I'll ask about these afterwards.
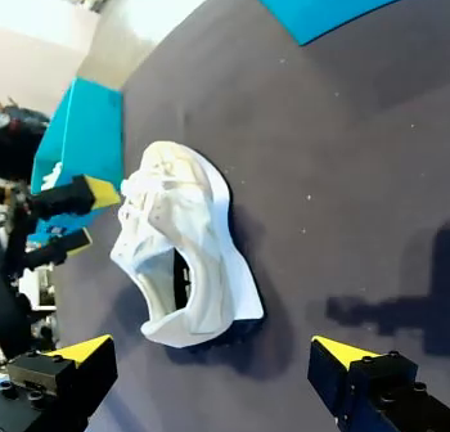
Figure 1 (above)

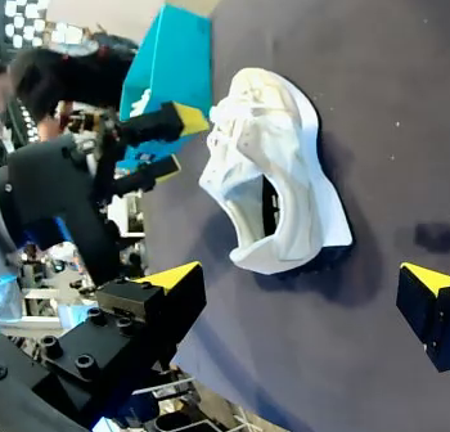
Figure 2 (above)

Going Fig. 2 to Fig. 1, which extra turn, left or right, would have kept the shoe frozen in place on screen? left
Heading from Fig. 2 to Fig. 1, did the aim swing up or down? up
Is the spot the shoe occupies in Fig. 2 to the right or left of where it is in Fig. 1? right
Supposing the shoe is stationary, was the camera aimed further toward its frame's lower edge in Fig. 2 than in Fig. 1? yes
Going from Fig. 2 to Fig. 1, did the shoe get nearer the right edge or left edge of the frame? left edge
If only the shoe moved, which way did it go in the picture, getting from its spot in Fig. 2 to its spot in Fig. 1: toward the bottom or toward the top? toward the bottom
